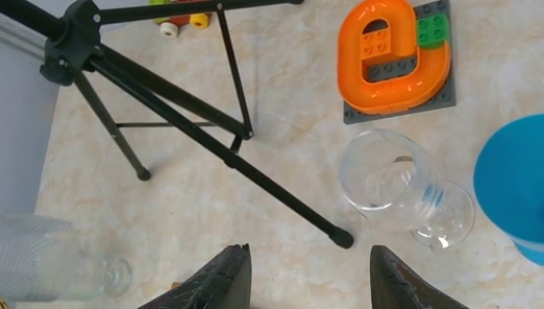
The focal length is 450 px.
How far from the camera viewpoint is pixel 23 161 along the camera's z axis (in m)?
0.913

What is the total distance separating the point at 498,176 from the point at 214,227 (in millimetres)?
398

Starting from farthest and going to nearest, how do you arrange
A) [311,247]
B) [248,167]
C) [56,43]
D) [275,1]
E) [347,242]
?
[275,1] → [311,247] → [347,242] → [248,167] → [56,43]

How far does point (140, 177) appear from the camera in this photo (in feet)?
2.283

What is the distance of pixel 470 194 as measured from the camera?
42.9 cm

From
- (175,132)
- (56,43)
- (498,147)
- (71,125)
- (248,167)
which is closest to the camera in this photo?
(498,147)

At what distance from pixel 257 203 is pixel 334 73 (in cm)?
18.8

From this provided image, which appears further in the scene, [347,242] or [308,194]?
[308,194]

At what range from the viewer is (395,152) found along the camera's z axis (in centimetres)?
30.0

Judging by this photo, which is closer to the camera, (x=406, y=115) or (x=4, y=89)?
(x=406, y=115)

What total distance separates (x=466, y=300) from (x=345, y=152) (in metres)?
0.209

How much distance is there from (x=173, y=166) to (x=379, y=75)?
33.5cm

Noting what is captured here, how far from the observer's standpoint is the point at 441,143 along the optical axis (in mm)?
462

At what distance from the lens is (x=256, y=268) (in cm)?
54.8

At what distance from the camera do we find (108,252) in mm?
711

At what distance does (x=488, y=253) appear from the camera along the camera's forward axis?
40.3cm

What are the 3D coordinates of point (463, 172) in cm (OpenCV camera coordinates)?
(19.4, 1.8, 43.9)

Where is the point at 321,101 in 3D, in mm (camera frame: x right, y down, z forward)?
(63, -65, 565)

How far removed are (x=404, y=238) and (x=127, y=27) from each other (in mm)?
641

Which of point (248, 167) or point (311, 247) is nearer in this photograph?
point (248, 167)

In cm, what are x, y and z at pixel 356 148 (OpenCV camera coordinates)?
(6.0, -0.4, 31.5)

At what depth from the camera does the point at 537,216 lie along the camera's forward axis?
32.8cm

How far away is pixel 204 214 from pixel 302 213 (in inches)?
7.98
